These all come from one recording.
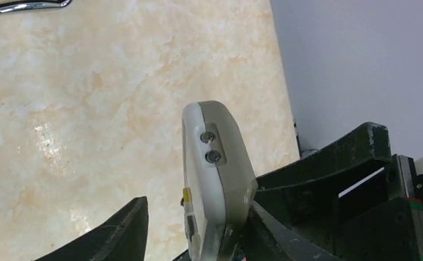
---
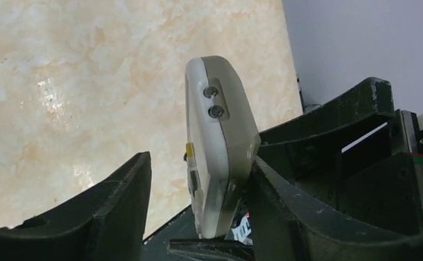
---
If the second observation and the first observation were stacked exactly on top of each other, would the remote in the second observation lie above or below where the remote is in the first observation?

above

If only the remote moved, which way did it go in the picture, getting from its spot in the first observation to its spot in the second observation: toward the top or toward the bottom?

toward the top

